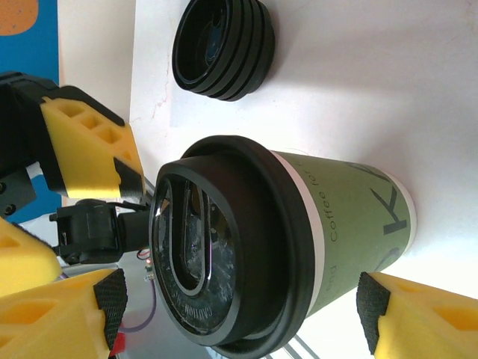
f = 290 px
fingertip distance (the cup at 263,235): 2 centimetres
camera range to the black lid at 233,243: 9 centimetres
